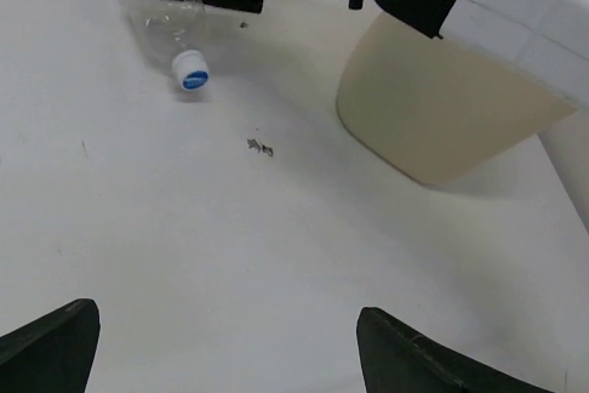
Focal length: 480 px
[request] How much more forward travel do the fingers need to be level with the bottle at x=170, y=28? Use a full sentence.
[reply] Ignoring sideways offset, the bottle at x=170, y=28 is ahead of the fingertips along the gripper's pointing direction by 40.4 centimetres.
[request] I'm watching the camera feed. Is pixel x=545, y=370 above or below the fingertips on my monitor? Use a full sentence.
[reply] In the shot, pixel x=545, y=370 is below the fingertips.
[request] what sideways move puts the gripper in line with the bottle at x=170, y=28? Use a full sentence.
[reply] I need to move sideways to line up with the bottle at x=170, y=28, and the move is 7.3 centimetres to the left.
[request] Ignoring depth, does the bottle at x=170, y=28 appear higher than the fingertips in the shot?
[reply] Yes.
